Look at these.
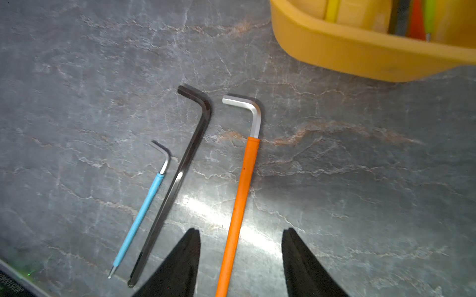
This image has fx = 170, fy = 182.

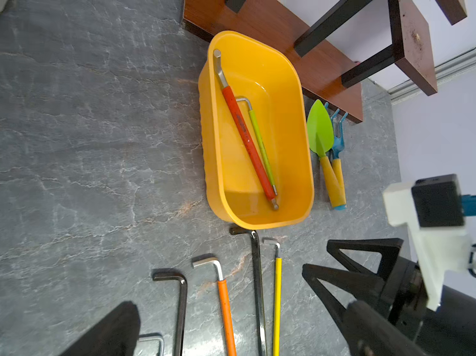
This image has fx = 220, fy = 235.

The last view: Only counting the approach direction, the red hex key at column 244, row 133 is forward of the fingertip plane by 11 inches.
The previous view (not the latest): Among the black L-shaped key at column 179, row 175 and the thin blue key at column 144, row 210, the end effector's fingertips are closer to the black L-shaped key.
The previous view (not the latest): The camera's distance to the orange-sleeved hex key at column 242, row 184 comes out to 6 inches.
